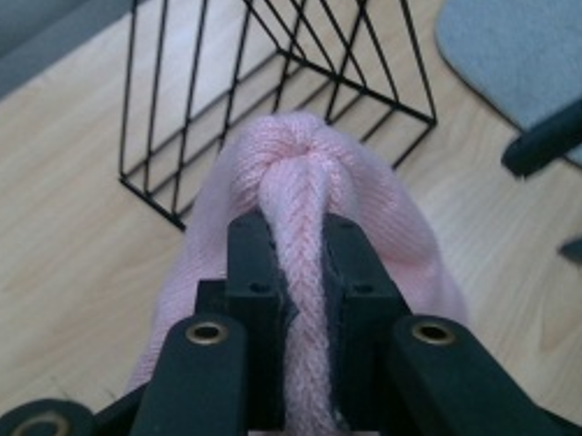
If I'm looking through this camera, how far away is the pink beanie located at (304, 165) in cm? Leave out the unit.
11.5
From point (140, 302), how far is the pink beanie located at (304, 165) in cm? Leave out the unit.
24.2
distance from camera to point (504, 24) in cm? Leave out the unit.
45.4
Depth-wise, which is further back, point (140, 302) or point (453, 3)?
point (453, 3)
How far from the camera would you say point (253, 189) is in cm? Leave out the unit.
11.7
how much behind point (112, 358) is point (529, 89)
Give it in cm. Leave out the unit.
10.6
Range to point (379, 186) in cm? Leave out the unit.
13.9
